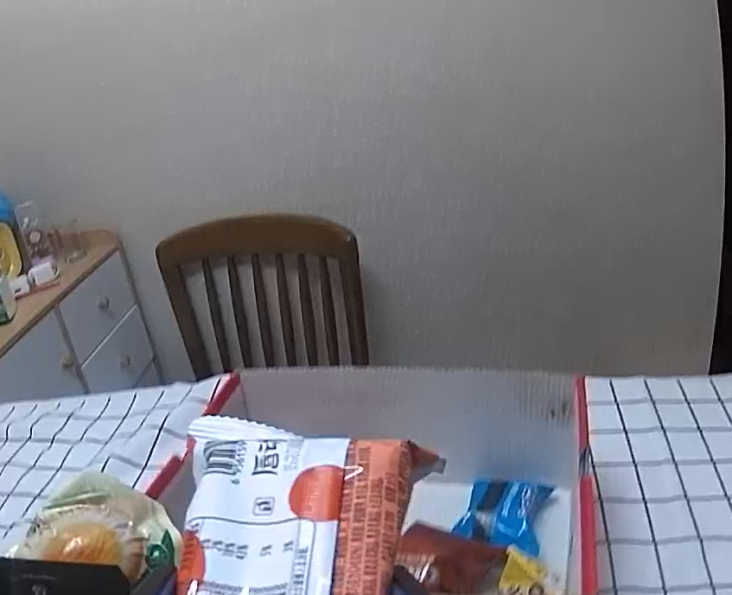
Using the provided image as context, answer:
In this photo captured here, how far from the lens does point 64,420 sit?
0.683 metres

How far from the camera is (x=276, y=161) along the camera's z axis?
124.2 cm

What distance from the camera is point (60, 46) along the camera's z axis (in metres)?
1.149

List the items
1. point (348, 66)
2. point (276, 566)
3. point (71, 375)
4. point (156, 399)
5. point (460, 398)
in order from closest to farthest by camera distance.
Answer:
1. point (276, 566)
2. point (460, 398)
3. point (156, 399)
4. point (71, 375)
5. point (348, 66)

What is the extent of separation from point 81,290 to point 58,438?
1.831ft

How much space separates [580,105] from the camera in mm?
1154

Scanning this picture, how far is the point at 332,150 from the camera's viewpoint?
4.038 ft

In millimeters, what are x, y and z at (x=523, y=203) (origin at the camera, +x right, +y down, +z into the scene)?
(311, -193, 1246)

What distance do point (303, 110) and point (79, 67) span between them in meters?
0.469

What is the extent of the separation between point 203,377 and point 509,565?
114.1 cm

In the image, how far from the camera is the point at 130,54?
3.800 ft

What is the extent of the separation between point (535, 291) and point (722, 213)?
45.2cm

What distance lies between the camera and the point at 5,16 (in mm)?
1117

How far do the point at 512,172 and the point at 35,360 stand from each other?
0.932 metres

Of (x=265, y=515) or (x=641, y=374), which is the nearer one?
(x=265, y=515)

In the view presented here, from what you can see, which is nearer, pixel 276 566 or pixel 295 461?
pixel 276 566

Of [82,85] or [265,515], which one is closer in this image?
[265,515]

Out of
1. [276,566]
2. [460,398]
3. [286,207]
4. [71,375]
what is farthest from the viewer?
[286,207]

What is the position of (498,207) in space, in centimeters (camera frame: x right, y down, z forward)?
(26.1, -18.4, 125.2)

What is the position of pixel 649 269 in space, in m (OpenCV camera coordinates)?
(0.599, -0.081, 1.274)

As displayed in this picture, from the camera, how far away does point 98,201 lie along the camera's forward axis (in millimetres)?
1290

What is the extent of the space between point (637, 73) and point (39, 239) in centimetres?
123.5

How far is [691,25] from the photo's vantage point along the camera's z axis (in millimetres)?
1059
